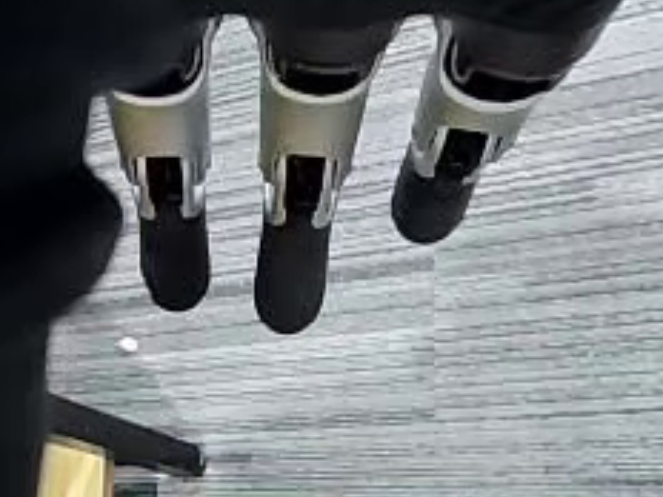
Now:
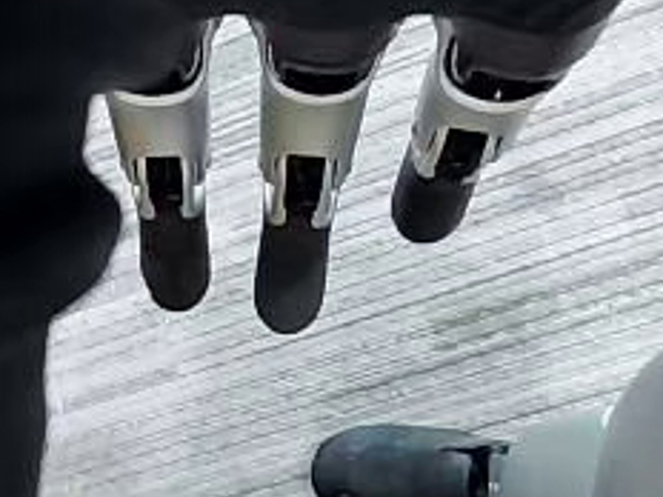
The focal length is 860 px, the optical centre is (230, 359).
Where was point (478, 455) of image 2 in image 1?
out of view
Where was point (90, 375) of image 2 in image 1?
[346, 395]
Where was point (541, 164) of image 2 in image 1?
out of view
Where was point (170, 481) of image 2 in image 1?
out of view
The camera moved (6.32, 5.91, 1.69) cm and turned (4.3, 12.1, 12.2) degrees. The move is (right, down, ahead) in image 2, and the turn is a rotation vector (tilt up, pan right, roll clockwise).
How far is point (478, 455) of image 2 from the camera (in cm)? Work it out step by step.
Same point in image 1: out of view, so can't triangulate
Estimated depth ≈ 51.6 cm
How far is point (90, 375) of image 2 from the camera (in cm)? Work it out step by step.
Same point in image 1: (346, 395)
Lens distortion: small
With the camera's turn undone = (346, 395) rotated by (-4.3, -12.1, -12.2) degrees = (177, 453)
Shift in x = 177 - 90 = 87 px
Pixels from centre = 177 - 230 = -53 px
Depth = (focal length * move right - pixels from centre * move ahead) / shift = (860 * 6.32 - (-53) * 1.69) / 87 = (5435.2 - (-89.57)) / 87 = 5524.77 / 87 = 63.5 cm
